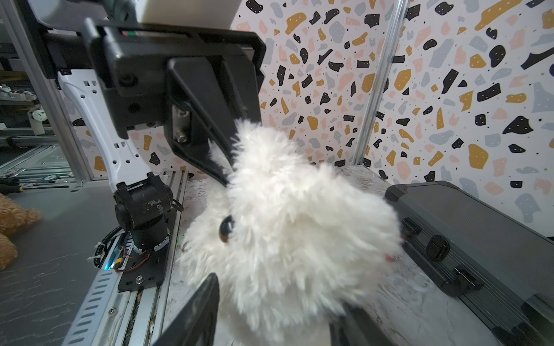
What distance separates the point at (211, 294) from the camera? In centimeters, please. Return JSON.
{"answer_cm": 8.1}
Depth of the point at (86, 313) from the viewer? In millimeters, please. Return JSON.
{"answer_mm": 306}
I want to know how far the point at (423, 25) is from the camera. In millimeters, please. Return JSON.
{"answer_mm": 603}
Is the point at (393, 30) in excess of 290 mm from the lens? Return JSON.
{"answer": true}
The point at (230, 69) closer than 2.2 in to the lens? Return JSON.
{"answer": false}
